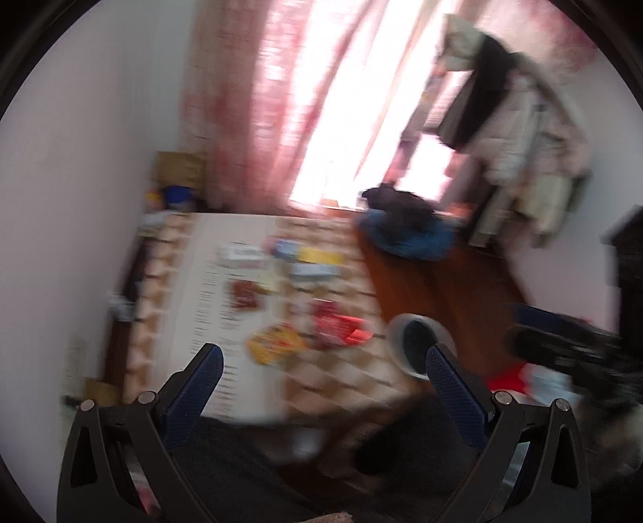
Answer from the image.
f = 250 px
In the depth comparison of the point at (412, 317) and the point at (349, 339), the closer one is the point at (349, 339).
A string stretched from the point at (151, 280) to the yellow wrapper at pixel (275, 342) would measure 35.1 centimeters.
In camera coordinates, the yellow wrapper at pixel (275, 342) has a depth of 49.6 centimeters.
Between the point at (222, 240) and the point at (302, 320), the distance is 31.6 centimeters.
